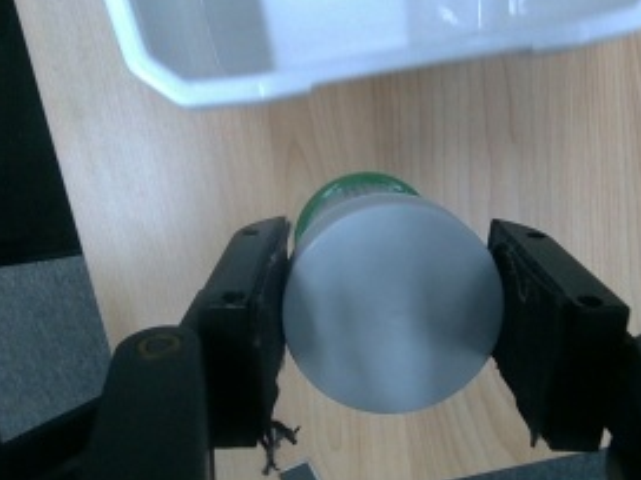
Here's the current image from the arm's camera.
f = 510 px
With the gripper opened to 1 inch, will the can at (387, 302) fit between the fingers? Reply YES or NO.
NO.

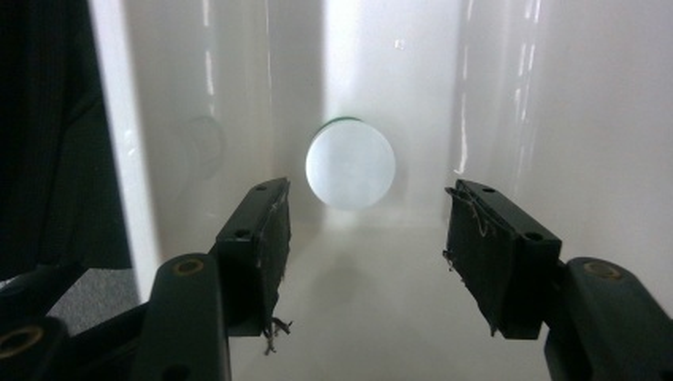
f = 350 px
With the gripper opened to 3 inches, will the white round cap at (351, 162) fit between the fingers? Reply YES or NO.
YES.

